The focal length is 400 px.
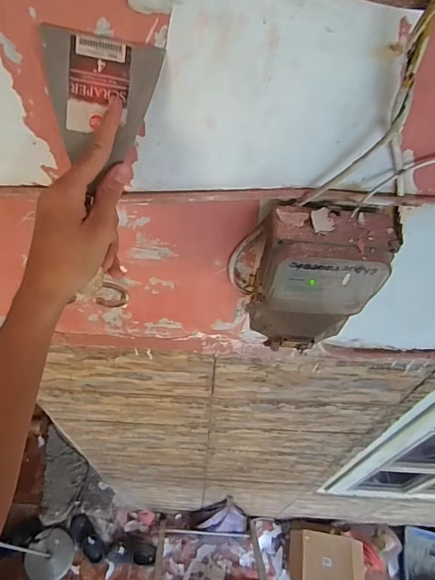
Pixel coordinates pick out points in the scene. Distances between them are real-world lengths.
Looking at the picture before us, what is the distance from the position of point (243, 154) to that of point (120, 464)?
1.278 meters

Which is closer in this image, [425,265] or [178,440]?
[425,265]

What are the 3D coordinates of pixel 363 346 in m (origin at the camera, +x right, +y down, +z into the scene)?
(0.246, 0.095, 0.675)

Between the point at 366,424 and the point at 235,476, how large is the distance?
582 millimetres

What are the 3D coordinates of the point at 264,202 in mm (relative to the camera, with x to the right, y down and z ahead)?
(53, -98, 449)

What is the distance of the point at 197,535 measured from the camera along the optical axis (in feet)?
6.869

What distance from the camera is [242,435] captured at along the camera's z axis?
1061 mm

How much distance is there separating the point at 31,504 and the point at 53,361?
1929 millimetres

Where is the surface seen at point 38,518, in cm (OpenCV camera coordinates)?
(-97.7, 124.9, 218.1)

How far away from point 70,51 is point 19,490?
248.9cm

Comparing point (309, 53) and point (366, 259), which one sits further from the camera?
point (366, 259)

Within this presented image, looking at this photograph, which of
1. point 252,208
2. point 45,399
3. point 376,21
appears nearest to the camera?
point 376,21

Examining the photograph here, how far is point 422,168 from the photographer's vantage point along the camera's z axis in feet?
1.315

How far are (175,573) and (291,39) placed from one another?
2.381 metres

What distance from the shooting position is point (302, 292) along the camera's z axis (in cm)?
47.1

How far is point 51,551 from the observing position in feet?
6.691

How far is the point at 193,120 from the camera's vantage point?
0.371 metres

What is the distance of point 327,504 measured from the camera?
5.721 feet

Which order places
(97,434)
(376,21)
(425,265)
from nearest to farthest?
1. (376,21)
2. (425,265)
3. (97,434)

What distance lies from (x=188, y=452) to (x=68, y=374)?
550 millimetres

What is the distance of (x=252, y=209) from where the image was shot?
0.451m

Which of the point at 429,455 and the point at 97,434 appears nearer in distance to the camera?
the point at 97,434

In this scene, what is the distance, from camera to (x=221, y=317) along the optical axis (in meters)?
0.636
